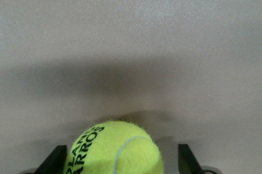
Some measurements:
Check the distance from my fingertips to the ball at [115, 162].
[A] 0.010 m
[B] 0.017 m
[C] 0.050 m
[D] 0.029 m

C

